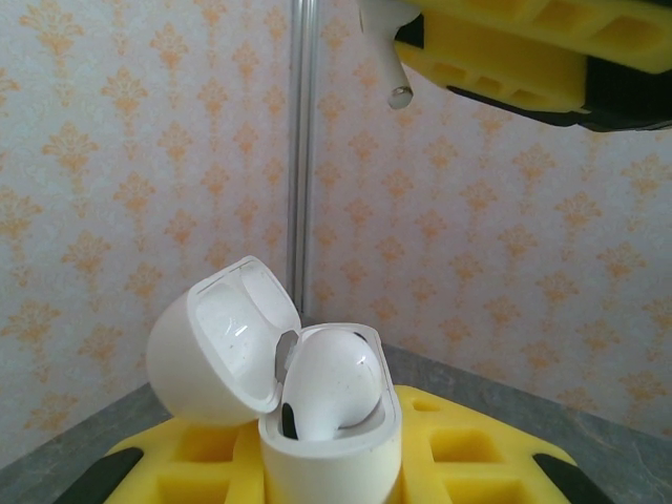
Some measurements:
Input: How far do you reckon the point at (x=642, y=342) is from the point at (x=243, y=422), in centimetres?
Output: 72cm
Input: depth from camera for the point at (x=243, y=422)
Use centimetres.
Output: 6cm
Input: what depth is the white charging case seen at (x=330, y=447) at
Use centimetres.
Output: 5cm
